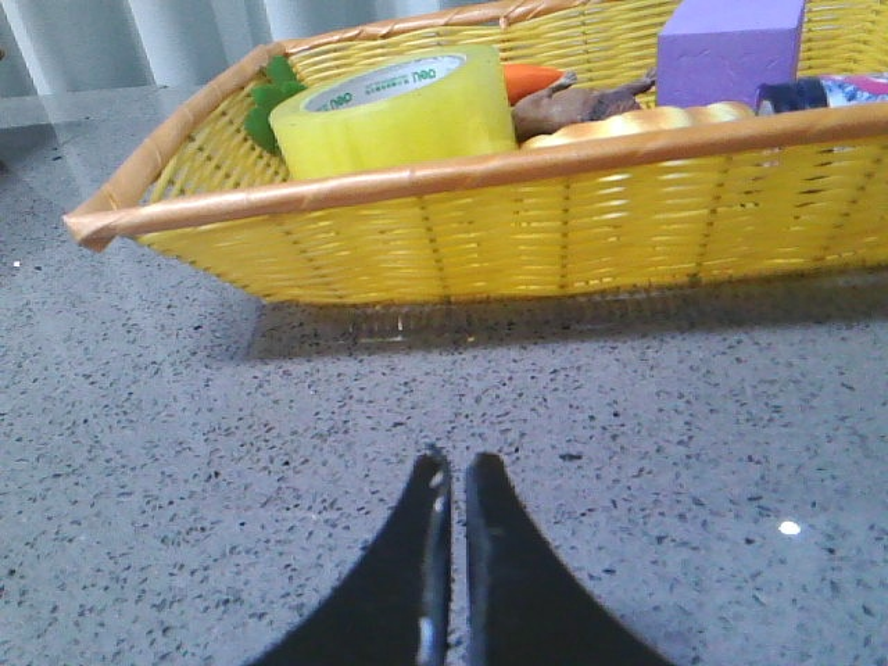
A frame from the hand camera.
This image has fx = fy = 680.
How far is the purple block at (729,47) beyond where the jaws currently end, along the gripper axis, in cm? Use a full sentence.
The along-axis distance from the fingertips to the purple block at (729,47) works out to 24.5cm.
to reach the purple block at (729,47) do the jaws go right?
yes
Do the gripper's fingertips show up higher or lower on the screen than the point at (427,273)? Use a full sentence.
In the frame, the gripper's fingertips appear lower than the point at (427,273).
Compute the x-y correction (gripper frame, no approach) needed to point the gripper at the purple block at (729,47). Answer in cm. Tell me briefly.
Move 13.4cm right and 7.7cm up.
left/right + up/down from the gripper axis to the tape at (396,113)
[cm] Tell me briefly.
Move 2.0cm left and 5.2cm up.
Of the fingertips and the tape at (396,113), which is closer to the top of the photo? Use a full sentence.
The tape at (396,113) is nearer the top of the photo than the fingertips.
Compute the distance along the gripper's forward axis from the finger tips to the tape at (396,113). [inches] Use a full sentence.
The tape at (396,113) lies ahead of the gripper tips, along the gripper axis, by 7.6in.
